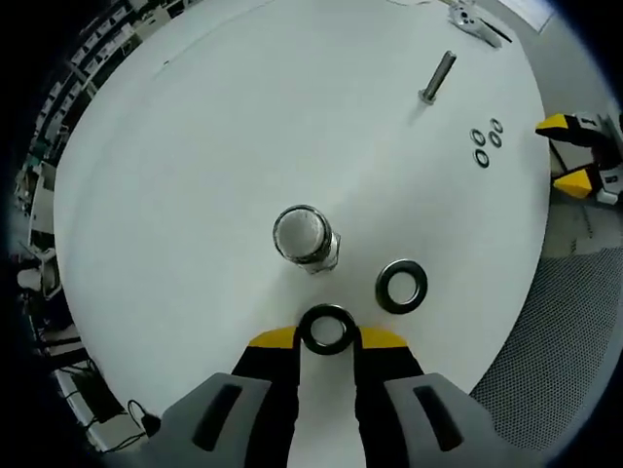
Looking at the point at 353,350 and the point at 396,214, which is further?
the point at 396,214

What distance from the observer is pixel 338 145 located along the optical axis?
0.140 metres

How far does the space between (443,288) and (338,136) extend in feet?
0.444

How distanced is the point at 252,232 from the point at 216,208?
3.6cm

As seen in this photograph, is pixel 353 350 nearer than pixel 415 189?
Yes

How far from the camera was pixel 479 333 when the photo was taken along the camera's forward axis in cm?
12.0

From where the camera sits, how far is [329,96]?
146mm

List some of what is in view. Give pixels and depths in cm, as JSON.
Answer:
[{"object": "large threaded stud", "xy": [305, 237], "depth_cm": 6.5}, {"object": "white table", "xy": [195, 175], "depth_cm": 14.0}, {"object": "black washer", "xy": [327, 330], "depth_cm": 12.6}]

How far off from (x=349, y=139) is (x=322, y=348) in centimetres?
14.8

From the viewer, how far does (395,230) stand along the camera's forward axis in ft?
0.433

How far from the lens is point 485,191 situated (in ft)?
0.439

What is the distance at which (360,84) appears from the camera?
0.484ft

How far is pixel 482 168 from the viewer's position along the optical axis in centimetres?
13.6

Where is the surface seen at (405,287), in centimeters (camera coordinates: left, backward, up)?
(-5.5, -12.7, -3.3)

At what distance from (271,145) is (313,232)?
0.108 metres

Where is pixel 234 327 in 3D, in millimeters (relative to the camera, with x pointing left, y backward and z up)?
(63, -127, -63)

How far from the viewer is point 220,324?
0.417 ft
